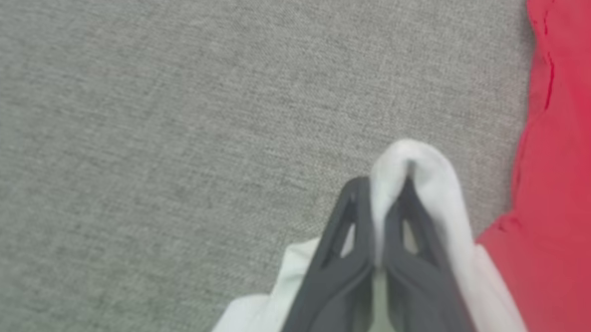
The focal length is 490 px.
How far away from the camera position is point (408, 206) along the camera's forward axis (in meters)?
0.090

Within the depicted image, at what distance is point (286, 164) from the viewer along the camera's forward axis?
0.144 m

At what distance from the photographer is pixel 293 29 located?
0.579 ft

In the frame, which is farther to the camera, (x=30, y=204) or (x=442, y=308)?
(x=30, y=204)

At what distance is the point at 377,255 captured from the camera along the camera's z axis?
0.082m

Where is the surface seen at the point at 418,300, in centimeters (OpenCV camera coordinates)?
(1.8, 2.0, 7.1)

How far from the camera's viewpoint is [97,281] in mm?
128

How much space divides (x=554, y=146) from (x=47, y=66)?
16.0 centimetres

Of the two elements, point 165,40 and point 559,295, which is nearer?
point 559,295

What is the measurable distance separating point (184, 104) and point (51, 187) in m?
0.041

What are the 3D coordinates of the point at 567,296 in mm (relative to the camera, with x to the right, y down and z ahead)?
(67, 33, 112)

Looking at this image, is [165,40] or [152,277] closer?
[152,277]

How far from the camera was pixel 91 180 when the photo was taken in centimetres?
14.3

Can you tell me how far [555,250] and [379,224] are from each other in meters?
0.064

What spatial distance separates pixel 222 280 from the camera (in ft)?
0.414

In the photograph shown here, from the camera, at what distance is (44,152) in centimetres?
15.0

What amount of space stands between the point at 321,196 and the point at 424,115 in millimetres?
44

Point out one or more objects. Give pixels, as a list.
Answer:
- white sleeve (426, 190)
